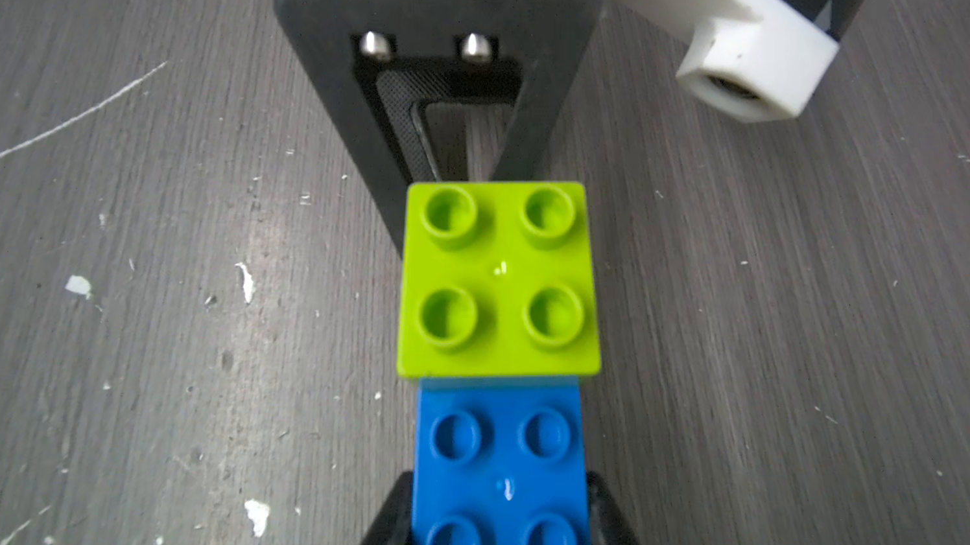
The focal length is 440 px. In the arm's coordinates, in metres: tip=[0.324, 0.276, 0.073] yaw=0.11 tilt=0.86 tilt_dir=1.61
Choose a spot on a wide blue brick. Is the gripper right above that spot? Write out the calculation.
Wide blue brick: pixel (501, 492)
Spot straight below the gripper: (517, 493)
Offset right in the image ≈ -0.005 m
Offset up in the image ≈ 0.003 m
Image right, in the arm's axes = (cos(yaw), sin(yaw)) = (cos(0.11), sin(0.11)) = (0.994, 0.110)
Image up, in the arm's axes = (-sin(yaw), cos(yaw)) = (-0.110, 0.994)
Move = offset right × image right + offset up × image up = -0.005 × (0.994, 0.110) + 0.003 × (-0.110, 0.994) = (-0.005, 0.002) m
Target = tip + move = (0.324, 0.276) + (-0.005, 0.002) = (0.319, 0.278) m
Length of the move = √((-0.005)² + 0.002²) = 0.005 m
Lined up (within 0.02 m)? 0.005 < 0.02, so yes
